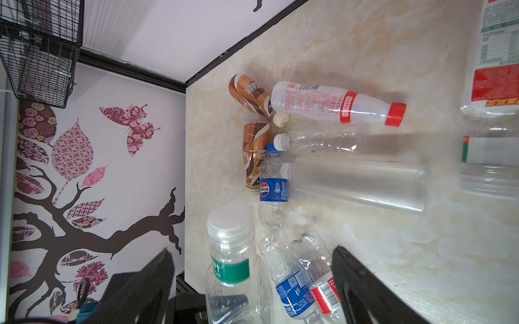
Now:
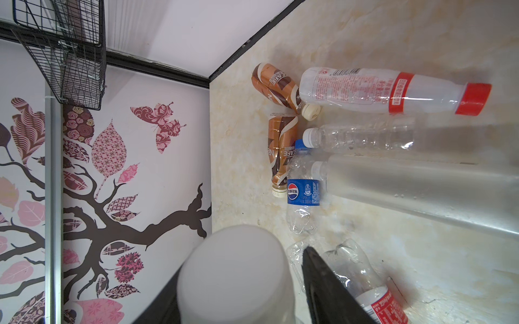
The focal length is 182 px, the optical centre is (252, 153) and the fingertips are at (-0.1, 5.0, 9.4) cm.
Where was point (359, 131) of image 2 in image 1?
[319, 136]
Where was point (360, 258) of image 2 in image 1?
[320, 245]
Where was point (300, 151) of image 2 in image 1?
[272, 154]
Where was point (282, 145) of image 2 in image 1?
[255, 148]
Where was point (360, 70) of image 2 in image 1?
[319, 87]
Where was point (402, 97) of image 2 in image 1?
[349, 111]
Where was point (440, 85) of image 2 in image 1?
[374, 102]
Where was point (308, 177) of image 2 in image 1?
[278, 176]
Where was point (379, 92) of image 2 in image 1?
[332, 105]
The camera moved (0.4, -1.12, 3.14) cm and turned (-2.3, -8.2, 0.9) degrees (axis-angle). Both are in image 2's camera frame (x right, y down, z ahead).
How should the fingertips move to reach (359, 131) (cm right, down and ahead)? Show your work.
In image 1: (319, 136)
Lens distortion: small
Without the rotation = (319, 136) rotated by (2.3, 8.2, -0.9) degrees = (351, 126)
Parallax in x = 351 − 359 = -8 px, too small to triangulate
Estimated depth ≈ 28.3 cm
Right of the camera ≈ 16.8 cm
Down from the camera ≈ -3.3 cm
From the fingertips = (right, down, depth) − fingertips = (16.8, -3.3, 28.3) − (-0.1, 5.0, 9.4) = (16.9, -8.3, 18.9) cm
Would closing now pinch that exact spot? no
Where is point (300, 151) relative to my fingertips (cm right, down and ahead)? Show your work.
In image 1: (272, 154)
Lens distortion: small
Without the rotation = (272, 154) rotated by (2.3, 8.2, -0.9) degrees = (299, 146)
Parallax in y = 146 − 151 = -5 px, too small to triangulate
Estimated depth ≈ 34.0 cm
Right of the camera ≈ 9.2 cm
Down from the camera ≈ -0.4 cm
From the fingertips = (right, down, depth) − fingertips = (9.2, -0.4, 34.0) − (-0.1, 5.0, 9.4) = (9.3, -5.4, 24.6) cm
Would closing now pinch that exact spot? no
